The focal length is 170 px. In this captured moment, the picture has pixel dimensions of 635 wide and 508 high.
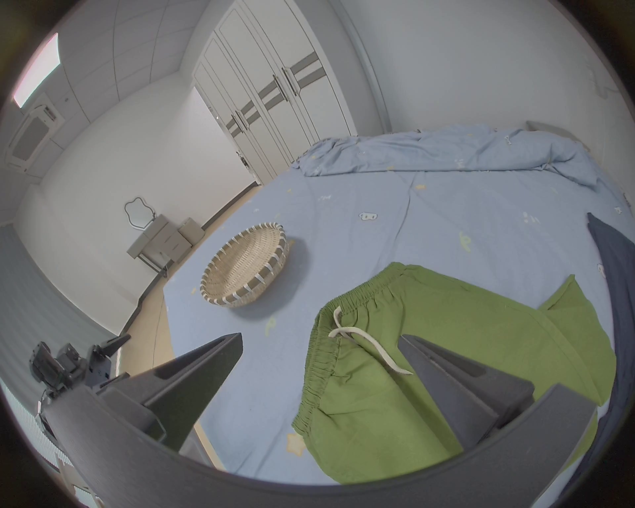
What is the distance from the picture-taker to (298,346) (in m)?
0.29

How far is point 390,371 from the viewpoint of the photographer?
0.19m

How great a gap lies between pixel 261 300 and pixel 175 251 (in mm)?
3044

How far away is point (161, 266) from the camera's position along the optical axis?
2.37 meters

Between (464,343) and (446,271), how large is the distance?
0.430ft

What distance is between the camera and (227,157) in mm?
2677

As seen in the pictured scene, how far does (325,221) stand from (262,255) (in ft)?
0.74

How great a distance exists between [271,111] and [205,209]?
7.667 ft

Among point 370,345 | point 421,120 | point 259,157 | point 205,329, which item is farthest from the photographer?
point 259,157

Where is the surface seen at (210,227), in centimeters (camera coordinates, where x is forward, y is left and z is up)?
(298.7, 207.5, 51.4)

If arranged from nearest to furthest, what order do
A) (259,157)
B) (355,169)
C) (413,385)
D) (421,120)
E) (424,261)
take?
(413,385), (424,261), (355,169), (421,120), (259,157)

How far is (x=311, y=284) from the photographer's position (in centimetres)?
37.8

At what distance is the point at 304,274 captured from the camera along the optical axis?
15.92 inches

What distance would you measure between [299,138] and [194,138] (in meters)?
2.41

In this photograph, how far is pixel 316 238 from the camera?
47.9 centimetres

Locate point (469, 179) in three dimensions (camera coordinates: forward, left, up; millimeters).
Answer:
(362, -431, 211)

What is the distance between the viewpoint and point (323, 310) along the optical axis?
0.29m

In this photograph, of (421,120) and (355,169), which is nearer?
(355,169)

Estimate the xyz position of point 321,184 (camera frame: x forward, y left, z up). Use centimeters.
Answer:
(72.5, -1.9, 30.7)

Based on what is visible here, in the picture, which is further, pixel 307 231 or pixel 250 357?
pixel 307 231

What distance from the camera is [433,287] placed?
0.778 ft

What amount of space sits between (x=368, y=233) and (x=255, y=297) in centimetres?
29.8

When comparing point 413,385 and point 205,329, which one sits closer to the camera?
point 413,385
